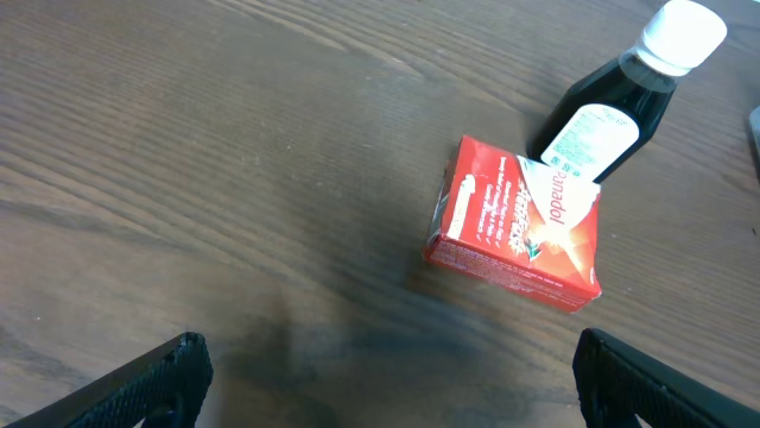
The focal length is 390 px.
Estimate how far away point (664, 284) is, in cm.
23.4
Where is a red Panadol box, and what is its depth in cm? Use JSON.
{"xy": [513, 231], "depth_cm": 19.5}
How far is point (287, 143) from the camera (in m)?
0.236
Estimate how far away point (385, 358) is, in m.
0.184
